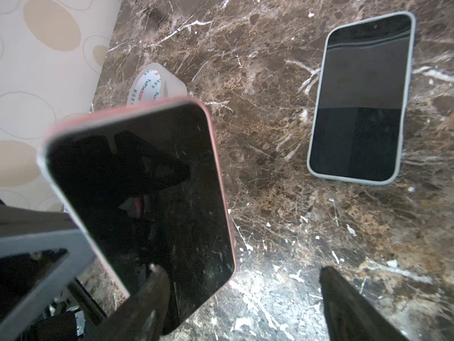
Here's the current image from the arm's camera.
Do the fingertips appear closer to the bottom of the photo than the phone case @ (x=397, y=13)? yes
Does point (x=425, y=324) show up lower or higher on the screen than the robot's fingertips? lower
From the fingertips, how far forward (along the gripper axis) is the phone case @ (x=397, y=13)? 6.1 inches
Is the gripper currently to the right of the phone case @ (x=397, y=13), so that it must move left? no
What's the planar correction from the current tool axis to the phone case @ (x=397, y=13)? 5.4 inches to the right / 5.1 inches up
